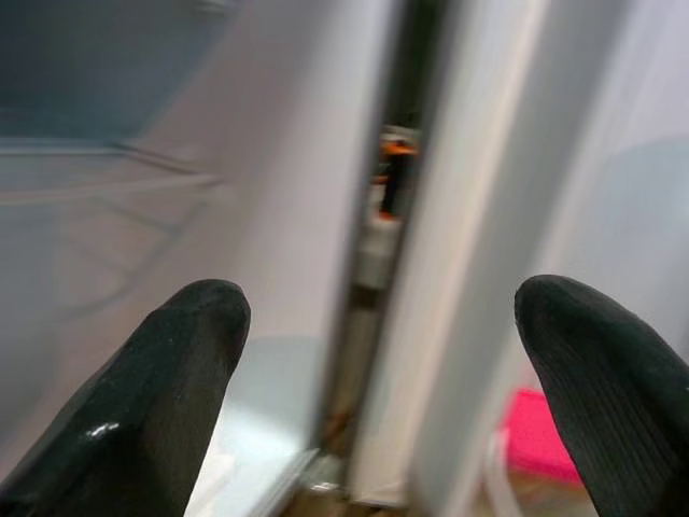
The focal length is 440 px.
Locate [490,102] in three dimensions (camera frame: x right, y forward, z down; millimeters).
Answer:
(72, 222, -79)

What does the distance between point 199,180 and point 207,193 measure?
0.034 feet

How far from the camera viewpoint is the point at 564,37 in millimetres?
204

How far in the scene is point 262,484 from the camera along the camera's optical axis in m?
0.30

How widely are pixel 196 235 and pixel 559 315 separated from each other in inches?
11.09

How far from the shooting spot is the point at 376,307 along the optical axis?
28.3cm

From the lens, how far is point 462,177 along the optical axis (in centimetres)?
23.7

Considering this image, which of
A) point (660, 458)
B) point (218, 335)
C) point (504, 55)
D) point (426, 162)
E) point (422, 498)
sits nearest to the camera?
point (660, 458)

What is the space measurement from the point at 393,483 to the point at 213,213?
8.96 inches

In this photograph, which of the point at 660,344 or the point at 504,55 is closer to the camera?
the point at 660,344

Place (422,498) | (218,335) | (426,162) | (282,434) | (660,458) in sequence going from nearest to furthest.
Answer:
1. (660,458)
2. (218,335)
3. (426,162)
4. (422,498)
5. (282,434)

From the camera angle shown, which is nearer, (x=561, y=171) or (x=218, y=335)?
(x=218, y=335)

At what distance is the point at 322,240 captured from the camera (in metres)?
0.28

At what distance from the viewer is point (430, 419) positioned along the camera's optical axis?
0.28 m

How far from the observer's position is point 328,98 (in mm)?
254

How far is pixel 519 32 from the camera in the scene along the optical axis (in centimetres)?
20.9

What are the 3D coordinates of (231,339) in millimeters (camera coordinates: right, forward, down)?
(-24, 89, 16)

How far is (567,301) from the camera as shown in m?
0.08

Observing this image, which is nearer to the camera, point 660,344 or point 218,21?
point 660,344

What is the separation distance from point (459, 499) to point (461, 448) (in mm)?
30

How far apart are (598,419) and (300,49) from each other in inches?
9.56

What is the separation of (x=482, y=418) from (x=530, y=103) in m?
0.17

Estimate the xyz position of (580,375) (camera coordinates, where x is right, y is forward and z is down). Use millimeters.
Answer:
(40, 76, 20)
